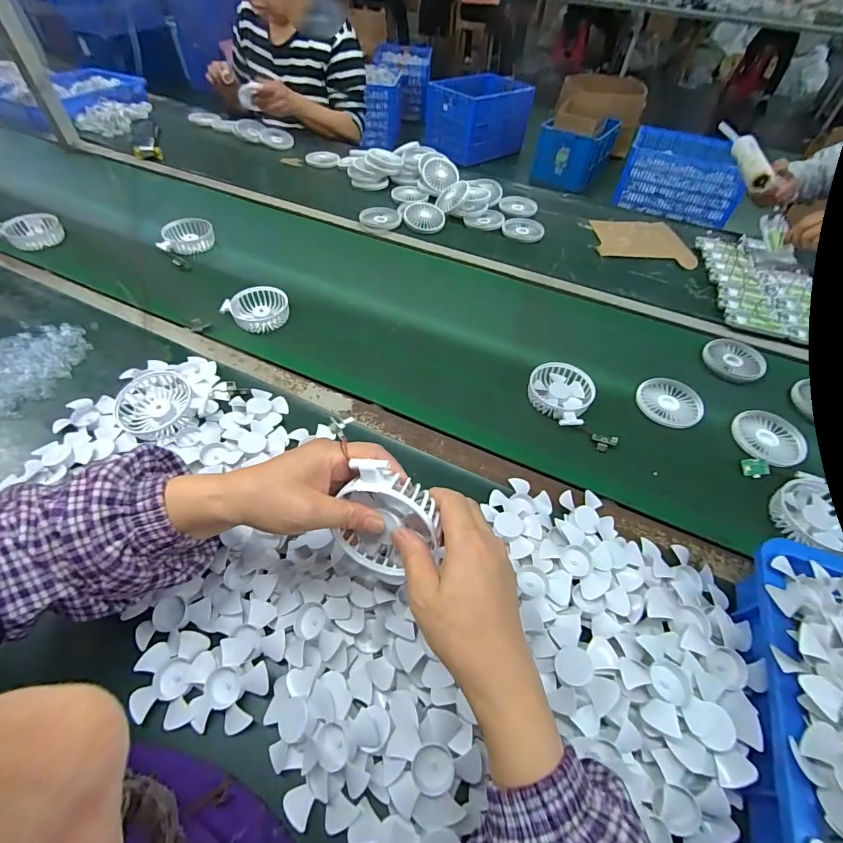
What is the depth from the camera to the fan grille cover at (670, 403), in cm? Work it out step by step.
Edges: (635, 403), (703, 404)
Physical size across the line of sight ≈ 9.8 cm
Size in pixels = √((703 − 635)² + (404 − 403)²) = 68 px
Focal length ≈ 410 px
Distance = focal length × physical size / size in pixels = 410 × 9.8 / 68 = 59.1 cm
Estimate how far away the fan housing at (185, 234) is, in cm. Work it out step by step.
Edges: (156, 244), (214, 244)
Physical size across the line of sight ≈ 11.5 cm
Size in pixels = 214 − 156 = 58 px
Distance = focal length × physical size / size in pixels = 410 × 11.5 / 58 = 81.3 cm
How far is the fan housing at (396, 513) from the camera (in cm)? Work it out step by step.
Edges: (387, 461), (387, 583)
Physical size across the line of sight ≈ 9.6 cm
Size in pixels = 583 − 461 = 122 px
Distance = focal length × physical size / size in pixels = 410 × 9.6 / 122 = 32.3 cm
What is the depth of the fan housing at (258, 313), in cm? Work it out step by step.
Edges: (219, 311), (290, 311)
Physical size across the line of sight ≈ 11.6 cm
Size in pixels = 290 − 219 = 71 px
Distance = focal length × physical size / size in pixels = 410 × 11.6 / 71 = 67.0 cm
